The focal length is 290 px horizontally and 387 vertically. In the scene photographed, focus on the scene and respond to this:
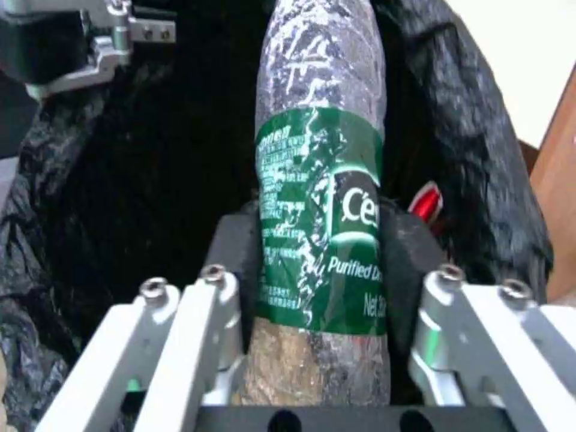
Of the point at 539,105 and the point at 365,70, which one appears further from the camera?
the point at 539,105

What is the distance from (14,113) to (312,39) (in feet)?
1.998

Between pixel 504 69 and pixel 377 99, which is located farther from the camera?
pixel 504 69

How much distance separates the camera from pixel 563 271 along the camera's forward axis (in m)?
0.494

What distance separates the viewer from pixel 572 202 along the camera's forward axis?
1.306 ft

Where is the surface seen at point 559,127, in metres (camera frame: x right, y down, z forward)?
(0.294, -0.073, 0.315)

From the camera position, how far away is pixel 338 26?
0.116 meters

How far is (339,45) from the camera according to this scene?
113 millimetres

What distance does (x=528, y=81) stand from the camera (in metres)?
0.321

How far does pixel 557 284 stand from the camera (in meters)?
0.511

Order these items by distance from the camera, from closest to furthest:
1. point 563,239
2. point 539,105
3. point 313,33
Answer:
point 313,33
point 539,105
point 563,239

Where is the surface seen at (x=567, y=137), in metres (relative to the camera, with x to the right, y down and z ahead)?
(0.313, -0.068, 0.326)

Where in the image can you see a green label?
(318, 197)

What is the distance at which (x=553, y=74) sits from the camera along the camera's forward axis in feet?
0.991

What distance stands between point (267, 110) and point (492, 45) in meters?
0.360

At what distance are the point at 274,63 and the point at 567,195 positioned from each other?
45.9cm

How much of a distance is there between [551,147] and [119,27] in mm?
424

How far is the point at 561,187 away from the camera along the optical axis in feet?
1.211
